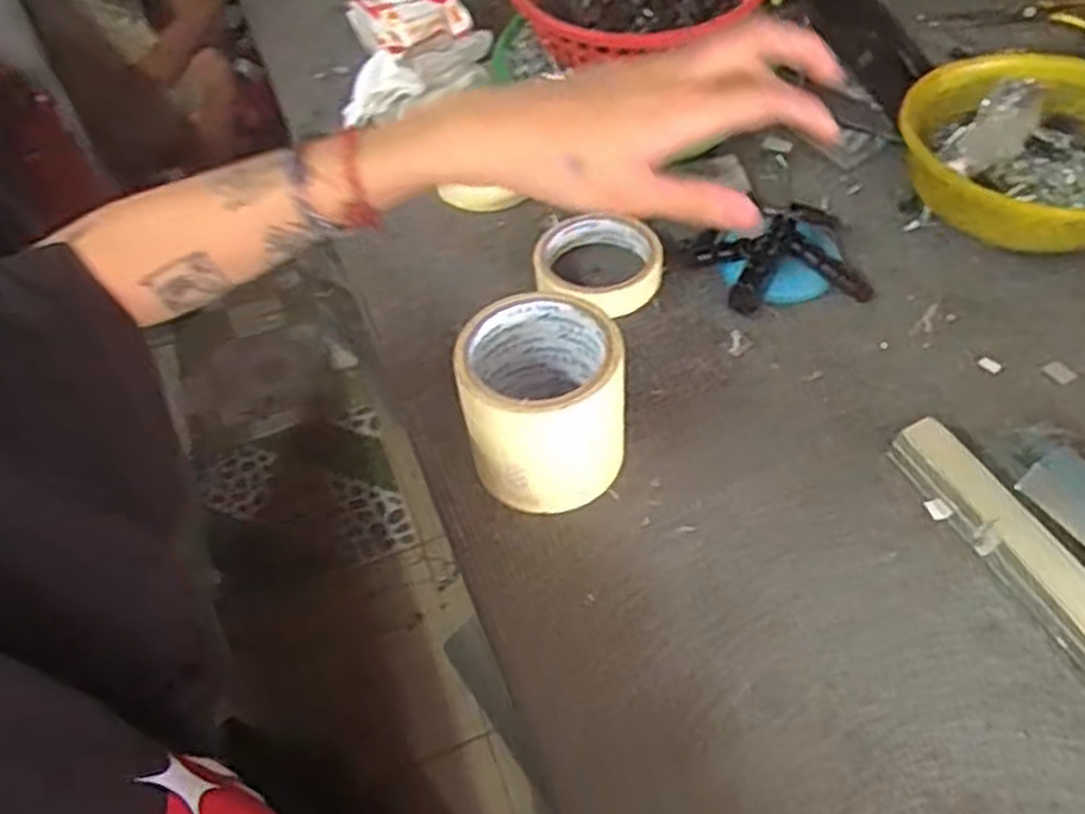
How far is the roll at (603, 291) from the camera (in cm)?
63.3
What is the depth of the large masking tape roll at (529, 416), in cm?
50.5
